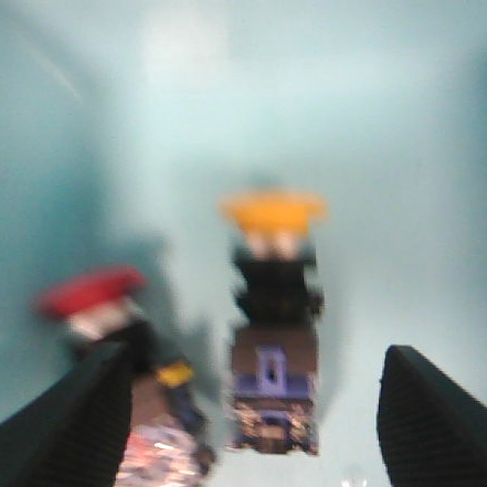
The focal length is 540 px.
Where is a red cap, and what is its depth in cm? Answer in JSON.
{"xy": [108, 284], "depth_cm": 19.0}
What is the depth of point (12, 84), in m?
0.178
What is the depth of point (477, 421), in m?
0.084
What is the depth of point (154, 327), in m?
0.221
